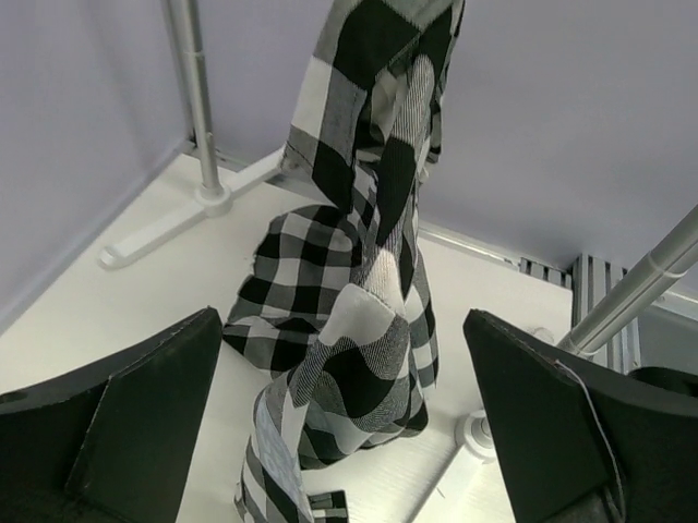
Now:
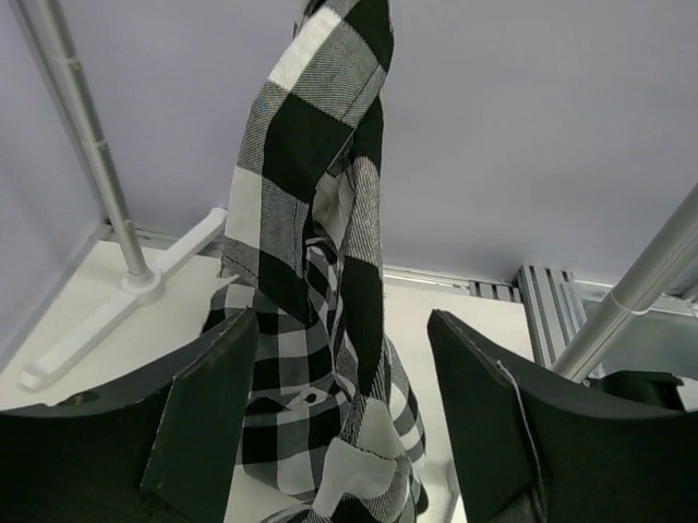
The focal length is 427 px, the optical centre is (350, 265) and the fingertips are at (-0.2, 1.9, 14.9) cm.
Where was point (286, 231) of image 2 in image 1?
[344, 120]
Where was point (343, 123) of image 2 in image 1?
[412, 25]
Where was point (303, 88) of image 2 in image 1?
out of view
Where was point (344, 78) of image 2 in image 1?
out of view
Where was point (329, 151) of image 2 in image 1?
[394, 47]
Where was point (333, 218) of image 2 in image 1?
[387, 114]
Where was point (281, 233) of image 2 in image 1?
[340, 123]
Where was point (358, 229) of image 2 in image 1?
[404, 114]
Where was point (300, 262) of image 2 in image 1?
[351, 149]
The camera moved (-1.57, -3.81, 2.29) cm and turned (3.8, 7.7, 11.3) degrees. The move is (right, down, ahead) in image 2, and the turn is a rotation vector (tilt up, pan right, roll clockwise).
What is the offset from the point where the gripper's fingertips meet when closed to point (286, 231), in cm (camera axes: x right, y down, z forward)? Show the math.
In image 1: (344, 120)
Lens distortion: small
Without the rotation = (344, 120) rotated by (-3.8, -7.7, -11.3) degrees = (262, 158)
Parallax in y = 158 − 231 = -73 px
Pixels from centre = 158 − 265 = -107 px
Depth = (focal length × move down − pixels from centre × move ahead) / parallax = (427 × (-3.81) − (-107) × 2.29) / (-73) = (-1626.87 − (-245.03)) / (-73) = -1381.84 / (-73) = 18.9 cm
Right of the camera = (x − centre x) × depth / focal length = (286 − 350) × 18.9 / 427 = -2.8 cm
Down from the camera = (y − centre y) × depth / focal length = (231 − 265) × 18.9 / 427 = -1.5 cm
From the fingertips = (right, down, depth) − fingertips = (-2.8, -1.5, 18.9) − (-0.2, 1.9, 14.9) = (-2.6, -3.4, 4.0) cm
Between the fingers? no
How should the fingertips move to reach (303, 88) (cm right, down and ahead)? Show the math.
In image 1: out of view, so can't triangulate
Depth ≈ 17.3 cm
Right of the camera = (x − centre x) × depth / focal length = (303 − 350) × 17.3 / 427 = -1.9 cm
Down from the camera = (y − centre y) × depth / focal length = (88 − 265) × 17.3 / 427 = -7.2 cm
From the fingertips = (right, down, depth) − fingertips = (-1.9, -7.2, 17.3) − (-0.2, 1.9, 14.9) = (-1.7, -9.1, 2.4) cm
Between the fingers? no
